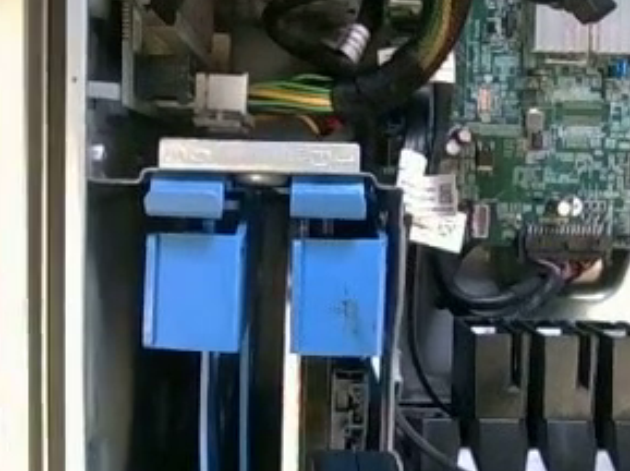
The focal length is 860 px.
the point at (31, 384) or the point at (295, 459) farther away	the point at (31, 384)
the disk at (338, 297) or the point at (480, 75) farther away	the point at (480, 75)
the point at (140, 90) or the point at (347, 127) farther away	the point at (347, 127)
the point at (478, 387) or the point at (53, 286) farther away	the point at (53, 286)
